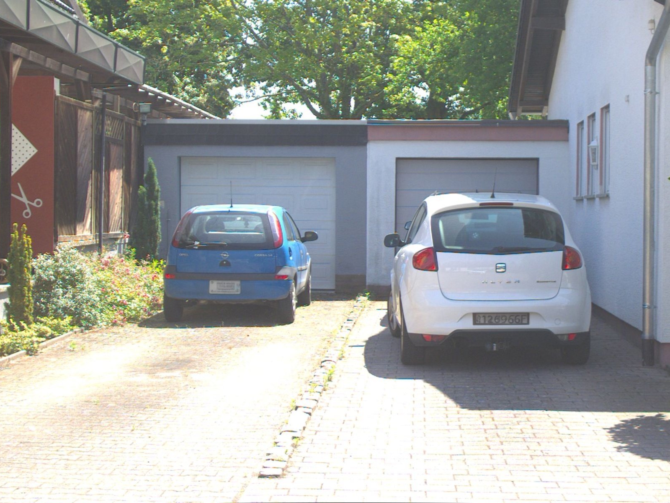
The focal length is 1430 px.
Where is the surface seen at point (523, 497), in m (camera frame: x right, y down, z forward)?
(1.02, 1.32, 7.78)

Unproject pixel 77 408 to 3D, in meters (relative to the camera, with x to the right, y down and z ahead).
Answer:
(-1.94, 1.18, 10.84)

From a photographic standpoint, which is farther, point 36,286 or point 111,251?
point 111,251

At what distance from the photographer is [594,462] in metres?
8.78

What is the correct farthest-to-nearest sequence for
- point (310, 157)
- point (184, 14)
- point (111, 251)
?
point (184, 14)
point (310, 157)
point (111, 251)

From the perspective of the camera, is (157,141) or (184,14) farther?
(184,14)

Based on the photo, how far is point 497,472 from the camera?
8.47m

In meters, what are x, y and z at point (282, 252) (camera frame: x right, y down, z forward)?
(-0.65, 0.00, 17.42)

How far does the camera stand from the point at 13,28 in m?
14.3

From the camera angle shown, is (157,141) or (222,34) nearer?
(157,141)

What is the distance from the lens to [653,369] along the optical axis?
13.2 metres

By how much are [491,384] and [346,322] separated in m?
5.93

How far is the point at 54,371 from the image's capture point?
42.9ft

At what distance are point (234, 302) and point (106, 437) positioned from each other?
793 cm

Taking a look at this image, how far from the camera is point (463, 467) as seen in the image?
28.1 ft

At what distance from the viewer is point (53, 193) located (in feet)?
57.2

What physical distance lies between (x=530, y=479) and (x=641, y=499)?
2.40 feet

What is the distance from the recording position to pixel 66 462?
864 centimetres

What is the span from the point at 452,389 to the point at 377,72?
1530 inches

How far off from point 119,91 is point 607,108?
6.58m

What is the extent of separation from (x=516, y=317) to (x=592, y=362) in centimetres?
98

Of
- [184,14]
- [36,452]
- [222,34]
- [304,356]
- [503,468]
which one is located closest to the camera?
[503,468]

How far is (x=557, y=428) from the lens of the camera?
1003 centimetres
